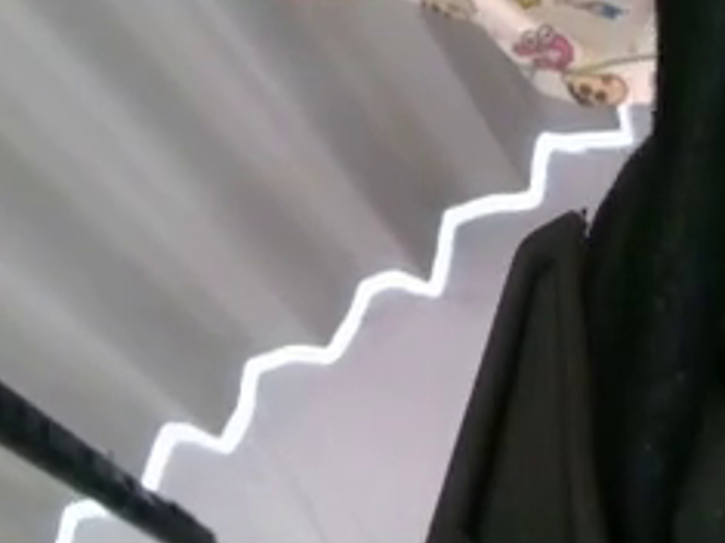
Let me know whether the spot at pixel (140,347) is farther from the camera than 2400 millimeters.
no
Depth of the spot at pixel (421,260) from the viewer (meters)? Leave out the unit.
1.627
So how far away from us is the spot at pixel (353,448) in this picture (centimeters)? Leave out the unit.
148.4
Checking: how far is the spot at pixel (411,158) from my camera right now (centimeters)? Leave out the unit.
155.0
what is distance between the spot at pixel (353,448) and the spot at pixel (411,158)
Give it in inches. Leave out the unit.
17.7
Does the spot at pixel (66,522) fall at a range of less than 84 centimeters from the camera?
no
